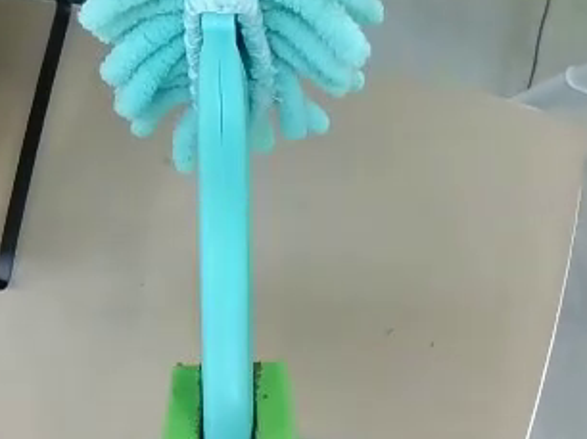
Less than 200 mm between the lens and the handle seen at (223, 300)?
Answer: Yes
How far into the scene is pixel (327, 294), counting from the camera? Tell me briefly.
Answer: 499 mm.
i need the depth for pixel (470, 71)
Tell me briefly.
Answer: 1288 mm, roughly.
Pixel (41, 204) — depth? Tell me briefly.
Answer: It's 460 mm away.
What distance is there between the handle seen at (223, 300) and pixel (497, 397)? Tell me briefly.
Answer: I get 435 mm.
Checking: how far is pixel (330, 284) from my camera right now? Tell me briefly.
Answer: 499 mm, roughly.
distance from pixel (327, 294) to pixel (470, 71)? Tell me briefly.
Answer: Approximately 912 mm.
